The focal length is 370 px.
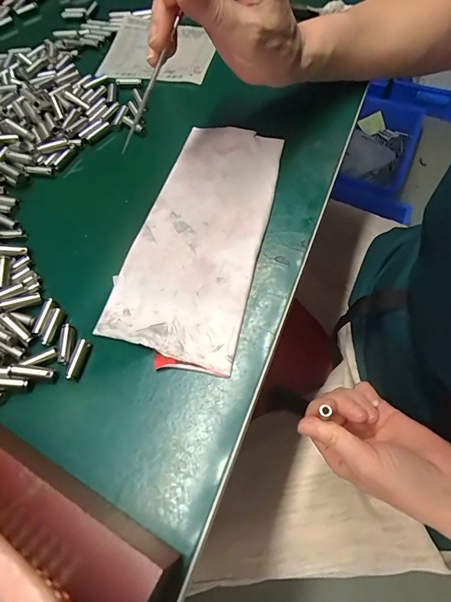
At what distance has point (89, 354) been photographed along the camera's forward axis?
22.8cm

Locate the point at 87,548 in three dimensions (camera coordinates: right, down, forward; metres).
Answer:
(-0.056, 0.101, 0.151)

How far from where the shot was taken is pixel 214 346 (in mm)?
221

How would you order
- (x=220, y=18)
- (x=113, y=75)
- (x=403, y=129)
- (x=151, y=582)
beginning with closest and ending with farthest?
(x=151, y=582) → (x=220, y=18) → (x=113, y=75) → (x=403, y=129)

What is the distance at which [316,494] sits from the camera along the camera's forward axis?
0.36m

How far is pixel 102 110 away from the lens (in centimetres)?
31.7

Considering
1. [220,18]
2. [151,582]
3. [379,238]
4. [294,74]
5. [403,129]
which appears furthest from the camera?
[403,129]

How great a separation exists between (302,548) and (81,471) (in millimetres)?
266

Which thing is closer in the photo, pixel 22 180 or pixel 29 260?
pixel 29 260

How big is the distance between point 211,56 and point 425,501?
39.7 cm

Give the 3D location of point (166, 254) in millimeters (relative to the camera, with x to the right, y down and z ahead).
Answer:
(-40, -32, 252)

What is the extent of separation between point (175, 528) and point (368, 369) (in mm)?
246

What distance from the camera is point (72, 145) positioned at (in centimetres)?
30.1

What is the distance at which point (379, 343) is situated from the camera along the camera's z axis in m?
0.33

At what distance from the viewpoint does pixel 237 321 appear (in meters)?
0.23

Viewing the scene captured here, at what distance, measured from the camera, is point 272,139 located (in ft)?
0.95

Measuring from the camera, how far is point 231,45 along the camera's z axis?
0.699 ft

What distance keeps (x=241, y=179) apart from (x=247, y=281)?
0.09 m

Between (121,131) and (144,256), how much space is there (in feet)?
0.45

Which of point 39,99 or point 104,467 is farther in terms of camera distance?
point 39,99

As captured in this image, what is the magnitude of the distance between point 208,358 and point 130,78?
28.5 cm

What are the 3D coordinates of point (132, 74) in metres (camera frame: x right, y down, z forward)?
(-0.088, -0.215, 0.345)

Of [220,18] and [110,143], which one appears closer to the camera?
[220,18]
